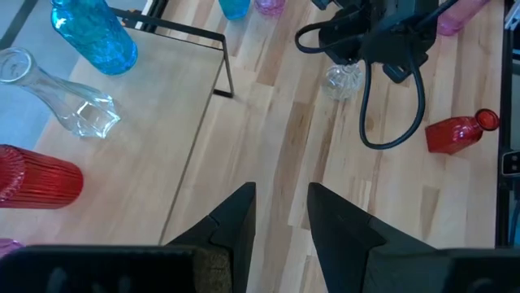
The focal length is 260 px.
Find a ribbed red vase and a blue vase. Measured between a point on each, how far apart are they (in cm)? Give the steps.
Ribbed red vase: at (41, 179), depth ≈ 26.2 cm
Blue vase: at (85, 23), depth ≈ 28.3 cm
Gap across the image ≈ 17.0 cm
Depth gap = 28.3 - 26.2 = 2.1 cm
Straight-line distance = √(gap across the image² + depth gap²) = √(17.0² + 2.1²) = 17.1 cm
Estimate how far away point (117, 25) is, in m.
0.318
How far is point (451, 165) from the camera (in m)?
0.492
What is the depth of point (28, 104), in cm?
137.8
